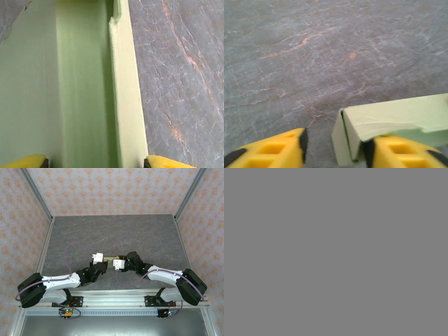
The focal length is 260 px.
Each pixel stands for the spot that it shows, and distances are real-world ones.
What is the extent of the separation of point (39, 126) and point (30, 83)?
0.023 meters

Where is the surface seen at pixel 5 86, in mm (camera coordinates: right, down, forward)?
(-65, 1, 151)

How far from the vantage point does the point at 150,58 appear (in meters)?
0.294

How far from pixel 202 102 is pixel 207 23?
0.147 meters

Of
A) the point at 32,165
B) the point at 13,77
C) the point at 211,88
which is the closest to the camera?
the point at 32,165

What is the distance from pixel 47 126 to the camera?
91mm

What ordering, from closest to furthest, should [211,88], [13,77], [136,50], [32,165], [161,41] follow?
[32,165] → [13,77] → [136,50] → [161,41] → [211,88]

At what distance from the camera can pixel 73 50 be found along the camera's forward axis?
0.089 meters

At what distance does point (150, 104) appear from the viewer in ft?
0.893

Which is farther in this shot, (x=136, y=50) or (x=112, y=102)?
(x=136, y=50)

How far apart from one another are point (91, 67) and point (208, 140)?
0.277 m

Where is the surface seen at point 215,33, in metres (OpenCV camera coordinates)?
(0.168, -0.083, 0.422)

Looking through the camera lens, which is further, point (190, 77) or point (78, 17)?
point (190, 77)

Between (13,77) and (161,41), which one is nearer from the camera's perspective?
(13,77)

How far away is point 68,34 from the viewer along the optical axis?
9.0 centimetres

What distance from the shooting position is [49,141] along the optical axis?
0.089 m

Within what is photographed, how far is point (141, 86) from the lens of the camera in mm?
271

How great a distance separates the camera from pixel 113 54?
8.7cm

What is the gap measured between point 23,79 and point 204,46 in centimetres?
32.5

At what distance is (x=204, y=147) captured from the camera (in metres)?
0.314

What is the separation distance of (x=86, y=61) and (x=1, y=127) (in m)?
0.092

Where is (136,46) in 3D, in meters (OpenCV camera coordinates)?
(0.028, -0.043, 0.285)

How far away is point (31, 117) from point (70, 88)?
0.033 m
